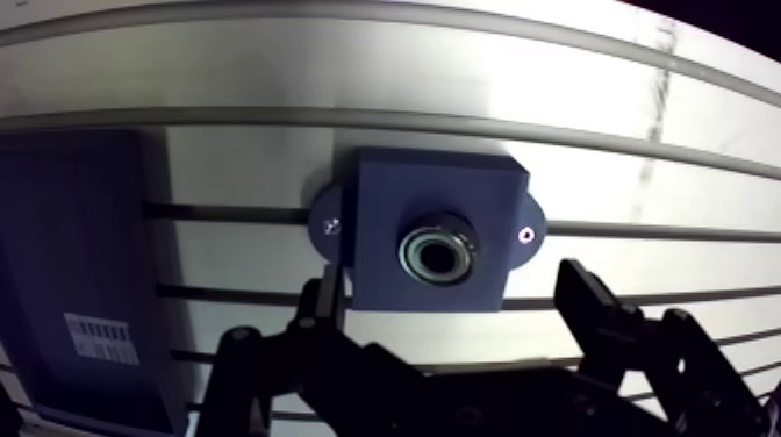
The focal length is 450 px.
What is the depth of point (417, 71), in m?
0.189
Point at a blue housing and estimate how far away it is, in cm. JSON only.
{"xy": [384, 198], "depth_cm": 18.9}
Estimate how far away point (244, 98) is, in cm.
19.1
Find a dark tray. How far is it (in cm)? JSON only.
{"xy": [70, 233], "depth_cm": 20.8}
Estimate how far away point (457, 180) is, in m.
0.187
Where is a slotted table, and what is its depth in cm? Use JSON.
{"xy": [464, 71], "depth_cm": 18.9}
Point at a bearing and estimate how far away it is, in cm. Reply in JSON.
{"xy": [438, 252], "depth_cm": 19.6}
